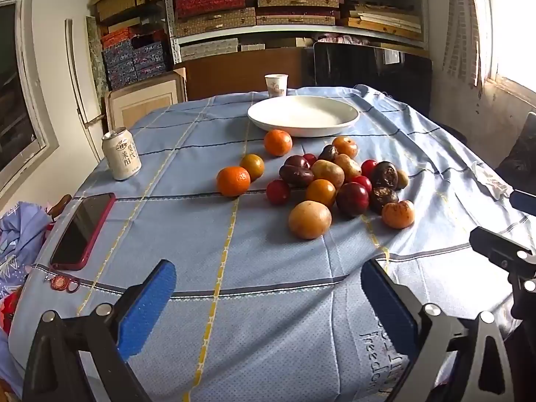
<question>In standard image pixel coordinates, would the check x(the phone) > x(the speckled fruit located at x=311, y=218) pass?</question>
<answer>No.</answer>
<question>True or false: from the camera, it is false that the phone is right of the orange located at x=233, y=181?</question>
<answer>True.</answer>
